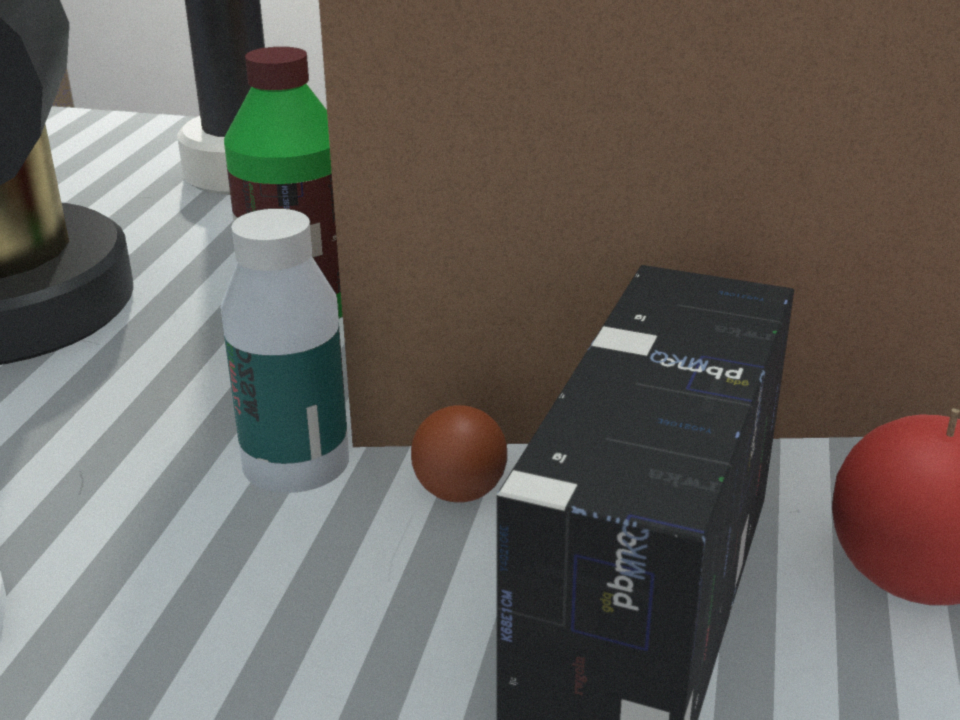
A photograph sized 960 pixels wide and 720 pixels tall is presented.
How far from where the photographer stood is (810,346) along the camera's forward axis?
1.646 feet

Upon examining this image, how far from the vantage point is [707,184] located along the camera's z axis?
46.3 cm

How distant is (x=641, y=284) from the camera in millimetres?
438

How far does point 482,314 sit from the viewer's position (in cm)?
49.0

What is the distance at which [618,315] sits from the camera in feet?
1.369

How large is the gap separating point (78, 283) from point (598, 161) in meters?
0.287

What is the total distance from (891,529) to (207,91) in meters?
0.531

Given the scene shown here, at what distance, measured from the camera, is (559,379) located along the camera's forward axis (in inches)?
19.96

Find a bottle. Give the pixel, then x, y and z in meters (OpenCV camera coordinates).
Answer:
[284,356], at (-0.077, -0.001, 0.460)

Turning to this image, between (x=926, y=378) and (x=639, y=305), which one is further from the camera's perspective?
(x=926, y=378)

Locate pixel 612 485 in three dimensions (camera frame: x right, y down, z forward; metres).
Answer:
(0.037, 0.035, 0.330)

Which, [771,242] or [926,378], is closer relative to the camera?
[771,242]

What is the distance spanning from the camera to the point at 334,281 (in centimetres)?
61.4

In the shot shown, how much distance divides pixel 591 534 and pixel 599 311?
18.3 centimetres

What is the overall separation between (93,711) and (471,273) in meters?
0.217

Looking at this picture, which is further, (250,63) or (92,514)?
(250,63)

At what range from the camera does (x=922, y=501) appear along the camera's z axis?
397 millimetres

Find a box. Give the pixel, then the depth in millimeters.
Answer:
(640, 504), 322 millimeters

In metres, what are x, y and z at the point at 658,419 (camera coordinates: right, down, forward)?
(0.055, 0.018, 0.359)
